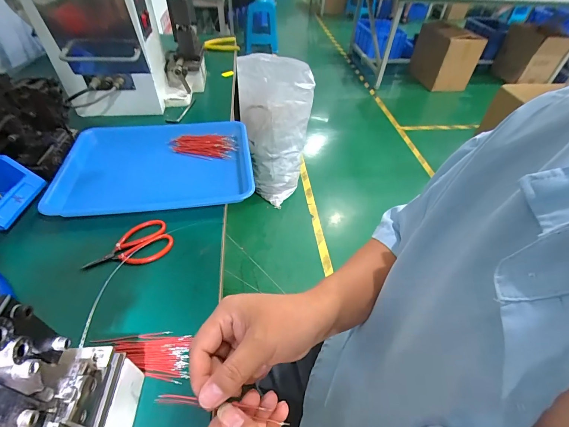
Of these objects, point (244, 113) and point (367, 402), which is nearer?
point (367, 402)

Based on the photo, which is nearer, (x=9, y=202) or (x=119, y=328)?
(x=119, y=328)

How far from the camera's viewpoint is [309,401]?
43.5 centimetres

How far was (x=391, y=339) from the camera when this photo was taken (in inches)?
11.43

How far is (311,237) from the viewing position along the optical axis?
4.714 feet

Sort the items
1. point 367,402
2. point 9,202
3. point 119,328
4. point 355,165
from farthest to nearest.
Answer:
point 355,165 → point 9,202 → point 119,328 → point 367,402

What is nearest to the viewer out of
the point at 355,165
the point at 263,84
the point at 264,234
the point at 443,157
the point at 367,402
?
the point at 367,402

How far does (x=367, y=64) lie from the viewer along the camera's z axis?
247.7 cm

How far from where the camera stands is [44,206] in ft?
1.40

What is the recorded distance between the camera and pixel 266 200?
1566 mm

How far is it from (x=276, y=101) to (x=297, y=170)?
16.10 inches

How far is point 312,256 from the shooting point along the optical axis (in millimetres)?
1361

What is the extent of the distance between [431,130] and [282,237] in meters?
1.46

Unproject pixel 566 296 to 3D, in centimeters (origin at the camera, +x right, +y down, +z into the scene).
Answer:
(14.4, 4.2, 14.9)

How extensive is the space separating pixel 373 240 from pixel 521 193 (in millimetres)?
213

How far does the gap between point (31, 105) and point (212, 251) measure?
38.6cm

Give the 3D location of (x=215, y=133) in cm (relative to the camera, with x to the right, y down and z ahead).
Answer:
(-15.0, -17.4, 63.0)

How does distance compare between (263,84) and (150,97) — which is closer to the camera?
(150,97)

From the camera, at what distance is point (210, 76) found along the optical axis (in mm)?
852

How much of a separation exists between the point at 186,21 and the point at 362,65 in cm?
225.9

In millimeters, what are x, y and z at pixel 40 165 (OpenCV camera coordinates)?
(-403, -80, 481)

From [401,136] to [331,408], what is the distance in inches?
78.13

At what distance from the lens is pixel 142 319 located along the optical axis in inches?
14.05
